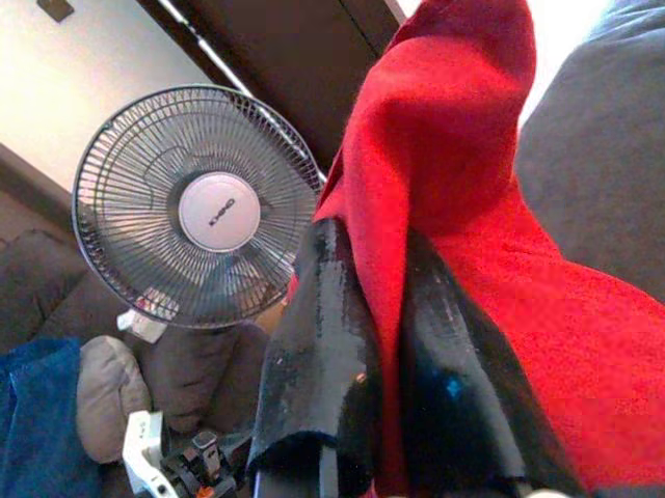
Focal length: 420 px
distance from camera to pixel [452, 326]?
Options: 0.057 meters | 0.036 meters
0.057 meters
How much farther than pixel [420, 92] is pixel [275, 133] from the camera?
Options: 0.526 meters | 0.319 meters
0.526 meters
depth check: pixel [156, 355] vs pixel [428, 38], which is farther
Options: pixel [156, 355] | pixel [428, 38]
pixel [156, 355]
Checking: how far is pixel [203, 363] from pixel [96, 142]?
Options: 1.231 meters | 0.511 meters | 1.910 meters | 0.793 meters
0.511 meters
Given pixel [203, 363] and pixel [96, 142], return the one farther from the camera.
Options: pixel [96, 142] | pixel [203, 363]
pixel [203, 363]
